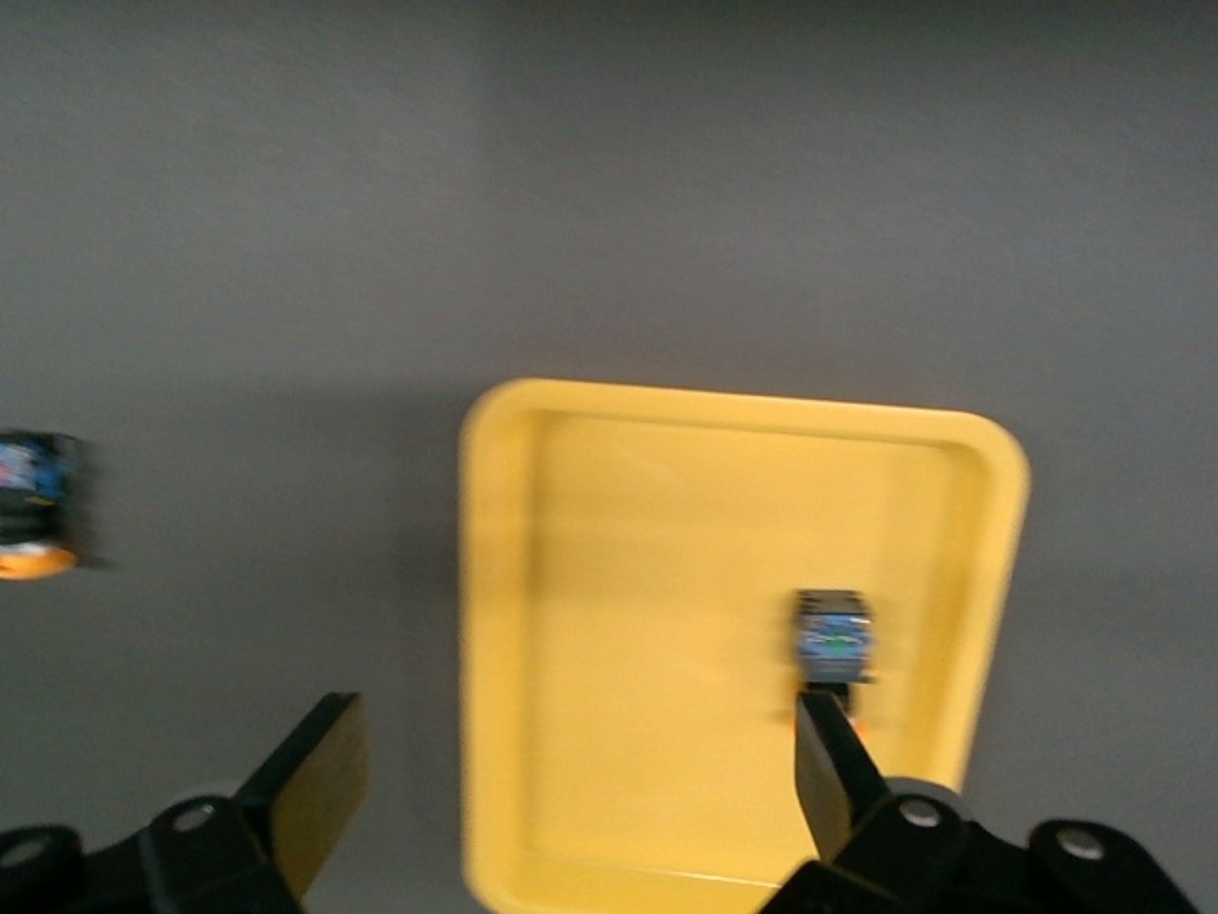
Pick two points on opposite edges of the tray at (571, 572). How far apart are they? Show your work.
True size ≈ 27.2 cm
Opposite edges: (461, 646), (994, 646)
Size in pixels = 994 − 461 = 533 px
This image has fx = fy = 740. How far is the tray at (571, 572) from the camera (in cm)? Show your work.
Distance from the camera = focal length × true size / size in pixels = 740 × 27.2 / 533 = 37.8 cm
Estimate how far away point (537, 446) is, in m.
0.38
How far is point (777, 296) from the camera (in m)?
0.35
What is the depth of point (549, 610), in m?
0.40
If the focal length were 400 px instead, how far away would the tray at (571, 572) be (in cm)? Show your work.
Distance from the camera = focal length × true size / size in pixels = 400 × 27.2 / 533 = 20.4 cm
